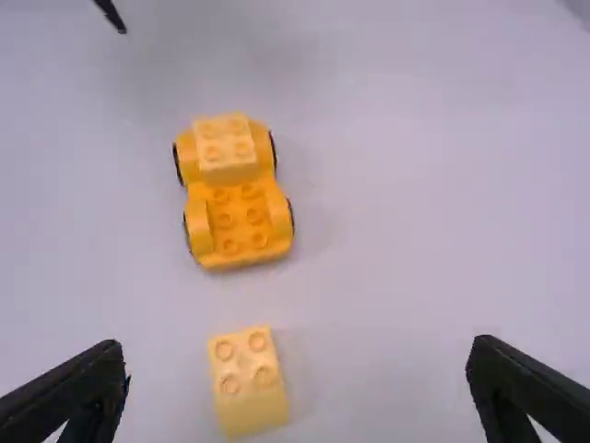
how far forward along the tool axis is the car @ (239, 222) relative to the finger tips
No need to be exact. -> 11 cm
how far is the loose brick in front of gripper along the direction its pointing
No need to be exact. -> 5 cm
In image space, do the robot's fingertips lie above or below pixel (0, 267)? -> below
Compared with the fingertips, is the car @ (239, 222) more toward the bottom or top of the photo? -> top
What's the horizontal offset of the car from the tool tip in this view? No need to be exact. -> left: 3 cm
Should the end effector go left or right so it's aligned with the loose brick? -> left
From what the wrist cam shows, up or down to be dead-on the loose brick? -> down
